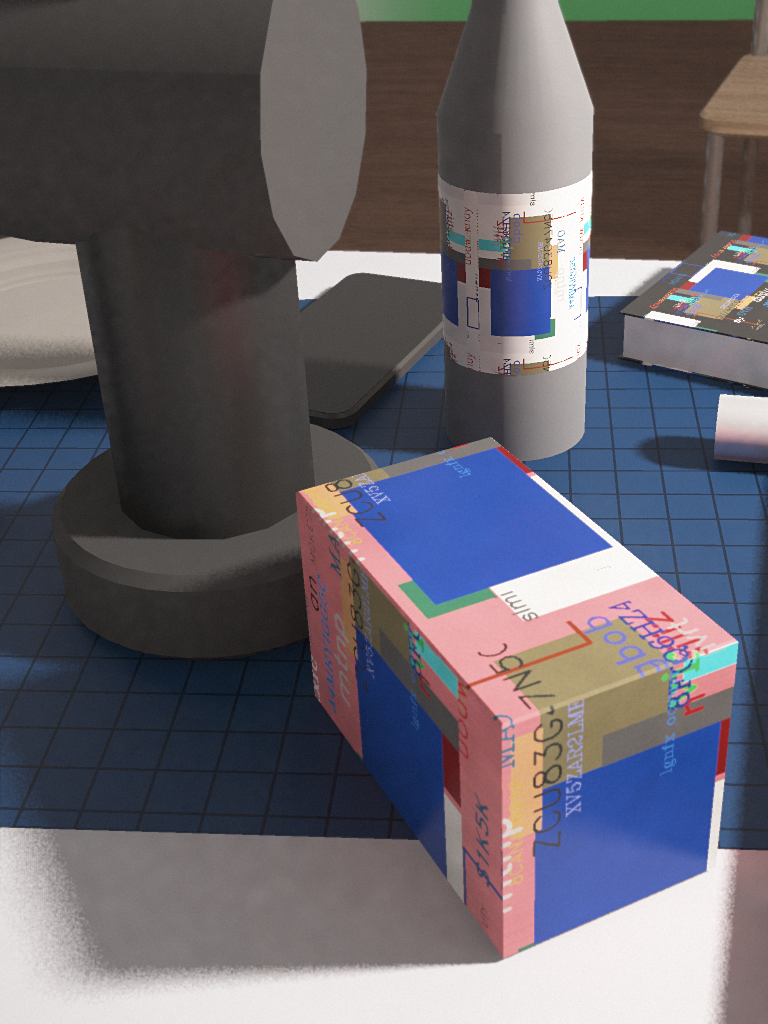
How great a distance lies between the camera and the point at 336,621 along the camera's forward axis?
1.366ft

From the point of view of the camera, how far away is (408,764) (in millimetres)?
391

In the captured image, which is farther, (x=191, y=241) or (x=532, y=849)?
(x=191, y=241)

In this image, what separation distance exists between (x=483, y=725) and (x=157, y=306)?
18.0 cm

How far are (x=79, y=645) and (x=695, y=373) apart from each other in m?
0.31

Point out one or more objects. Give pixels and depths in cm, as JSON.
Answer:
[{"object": "box", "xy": [517, 687], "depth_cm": 33.5}]

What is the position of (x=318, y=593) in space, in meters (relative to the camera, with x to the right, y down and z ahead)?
(-0.020, 0.025, 0.425)

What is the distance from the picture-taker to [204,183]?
39.8 cm

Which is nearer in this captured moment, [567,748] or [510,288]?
[567,748]

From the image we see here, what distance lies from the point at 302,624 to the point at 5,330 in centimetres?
32.1

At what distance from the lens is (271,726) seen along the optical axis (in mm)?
448

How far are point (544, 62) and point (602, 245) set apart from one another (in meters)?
2.56

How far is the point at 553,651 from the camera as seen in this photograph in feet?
1.14

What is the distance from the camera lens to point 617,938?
1.211 ft

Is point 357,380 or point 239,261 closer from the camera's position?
point 239,261

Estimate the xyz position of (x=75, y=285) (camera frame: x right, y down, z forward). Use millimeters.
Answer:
(-169, -124, 768)

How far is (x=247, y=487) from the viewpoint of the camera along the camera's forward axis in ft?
1.55

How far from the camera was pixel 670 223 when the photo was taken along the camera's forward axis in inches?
121.81
